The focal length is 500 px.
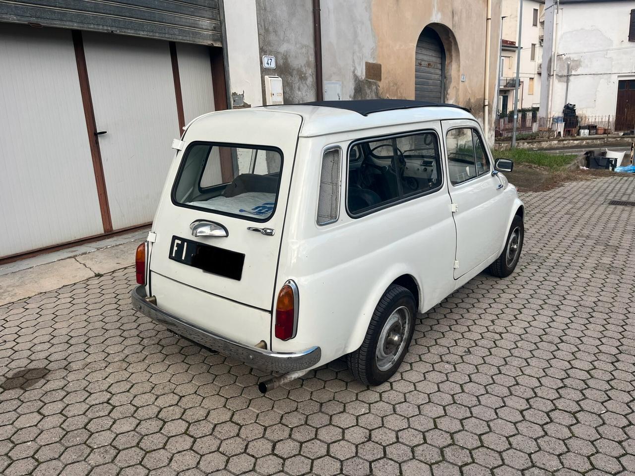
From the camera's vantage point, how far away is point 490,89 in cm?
1655

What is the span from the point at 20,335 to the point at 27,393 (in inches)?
39.9

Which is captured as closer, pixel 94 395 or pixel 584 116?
pixel 94 395

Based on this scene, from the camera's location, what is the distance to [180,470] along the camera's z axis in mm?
2797

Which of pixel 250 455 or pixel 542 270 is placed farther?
pixel 542 270

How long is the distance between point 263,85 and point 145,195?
2.72 meters

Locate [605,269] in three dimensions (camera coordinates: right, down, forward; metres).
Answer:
(3.49, 0.38, 6.02)

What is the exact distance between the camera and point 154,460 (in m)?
2.87

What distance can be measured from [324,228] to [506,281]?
339 centimetres

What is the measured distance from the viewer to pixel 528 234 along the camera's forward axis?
773 centimetres

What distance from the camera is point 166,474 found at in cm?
277

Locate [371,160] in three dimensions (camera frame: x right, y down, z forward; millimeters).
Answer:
(380, -540, 3484)

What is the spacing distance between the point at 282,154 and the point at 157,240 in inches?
46.8

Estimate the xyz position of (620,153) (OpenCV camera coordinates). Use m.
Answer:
(11.47, -3.18, 18.81)

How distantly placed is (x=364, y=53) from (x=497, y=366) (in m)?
8.41

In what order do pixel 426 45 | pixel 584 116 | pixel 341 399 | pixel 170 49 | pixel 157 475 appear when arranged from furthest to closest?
pixel 584 116 > pixel 426 45 > pixel 170 49 > pixel 341 399 > pixel 157 475

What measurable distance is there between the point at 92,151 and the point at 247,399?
4553 mm

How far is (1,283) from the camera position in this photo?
17.6 ft

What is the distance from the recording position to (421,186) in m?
3.95

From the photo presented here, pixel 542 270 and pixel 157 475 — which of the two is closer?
pixel 157 475

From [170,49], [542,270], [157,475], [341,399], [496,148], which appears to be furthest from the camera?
[496,148]

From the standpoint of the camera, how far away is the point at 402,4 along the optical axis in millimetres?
11461

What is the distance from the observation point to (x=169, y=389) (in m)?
3.56
